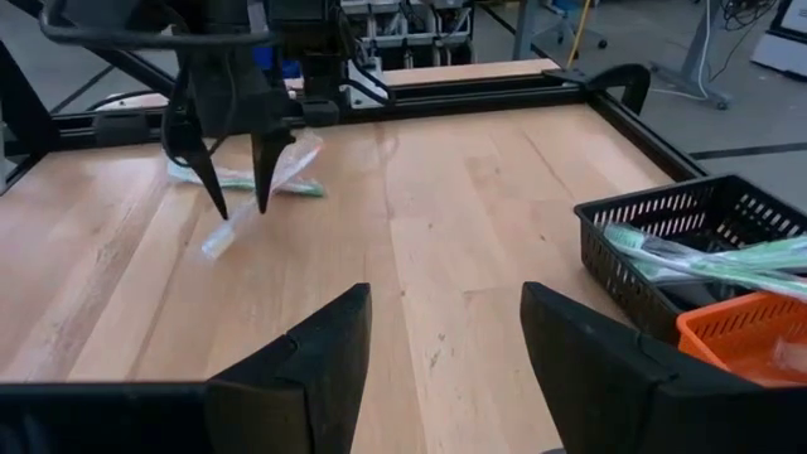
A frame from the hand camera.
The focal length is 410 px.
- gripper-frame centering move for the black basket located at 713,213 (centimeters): 25.2 to the right and 5.3 down
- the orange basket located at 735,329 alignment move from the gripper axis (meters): 0.188 to the right and 0.086 down
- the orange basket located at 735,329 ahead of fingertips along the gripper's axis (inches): 4.4
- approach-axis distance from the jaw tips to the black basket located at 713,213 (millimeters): 233
